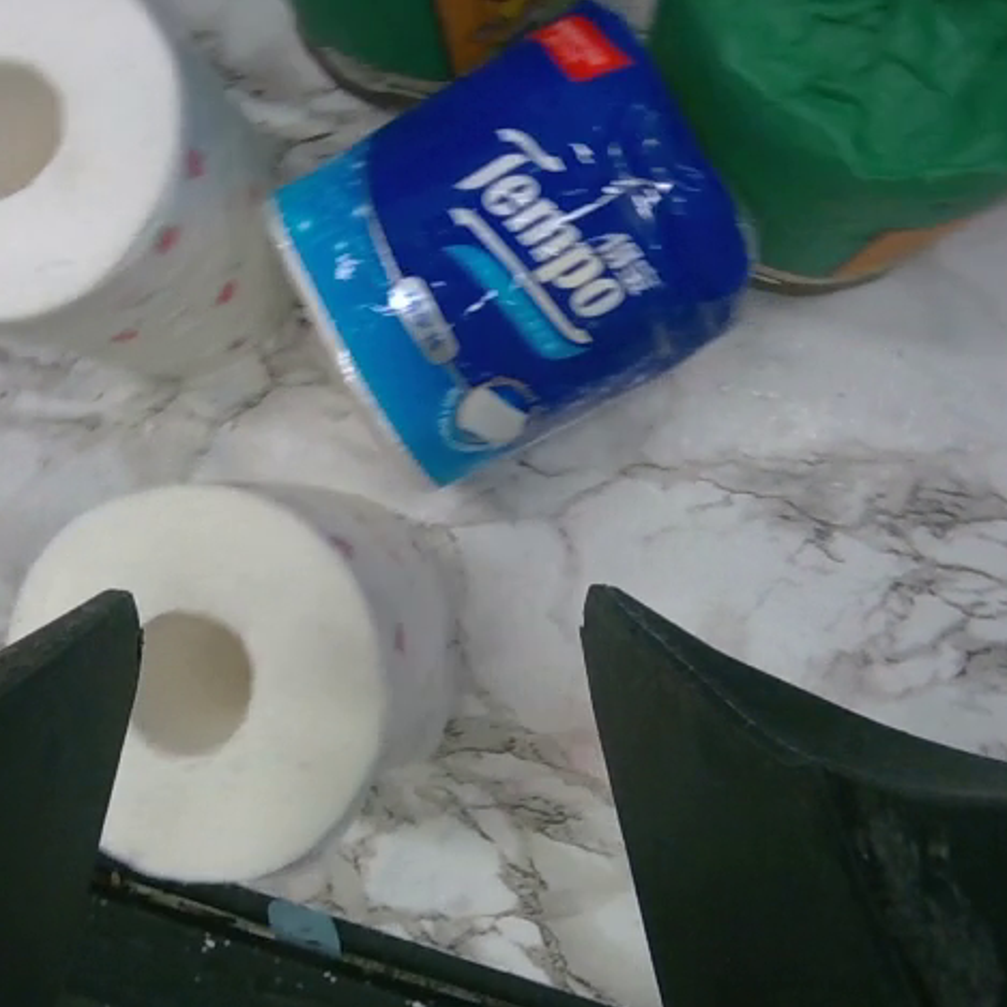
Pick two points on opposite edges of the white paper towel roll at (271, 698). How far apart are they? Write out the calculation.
True span ≈ 10.1 cm
Edge pixels: (174, 485), (334, 837)
Span in pixels = √((334 − 174)² + (837 − 485)²) = 387 px
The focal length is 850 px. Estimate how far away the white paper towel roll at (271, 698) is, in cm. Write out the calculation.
Distance from the camera = focal length × true span / span in pixels = 850 × 10.1 / 387 = 22.2 cm
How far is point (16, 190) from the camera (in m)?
0.238
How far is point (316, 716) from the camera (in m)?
0.216
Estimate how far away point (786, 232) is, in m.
0.231
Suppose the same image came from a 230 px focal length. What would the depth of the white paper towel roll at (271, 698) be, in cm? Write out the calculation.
Distance from the camera = focal length × true span / span in pixels = 230 × 10.1 / 387 = 6.0 cm
